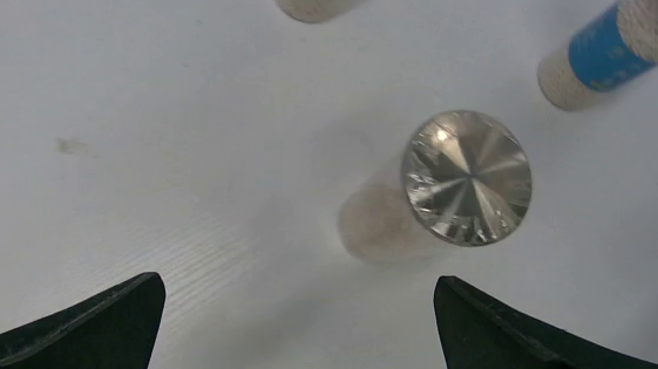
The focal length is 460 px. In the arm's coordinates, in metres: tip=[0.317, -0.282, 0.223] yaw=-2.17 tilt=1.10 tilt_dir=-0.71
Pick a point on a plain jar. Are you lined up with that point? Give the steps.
Plain jar: pixel (461, 178)
Spot straight below the gripper: (252, 306)
Offset right in the picture ≈ 0.085 m
Offset up in the picture ≈ 0.056 m
Picture right, in the arm's axes = (cos(yaw), sin(yaw)) = (cos(-2.17), sin(-2.17)) = (-0.564, -0.826)
Picture up, in the arm's axes = (-sin(yaw), cos(yaw)) = (0.826, -0.564)
Move = offset right × picture right + offset up × picture up = 0.085 × (-0.564, -0.826) + 0.056 × (0.826, -0.564) = (-0.002, -0.102) m
Goal = tip + move = (0.317, -0.282) + (-0.002, -0.102) = (0.315, -0.384) m
Distance to move = √((-0.002)² + (-0.102)²) = 0.102 m
Lined up (within 0.02 m)? 0.102 ≥ 0.02, so no
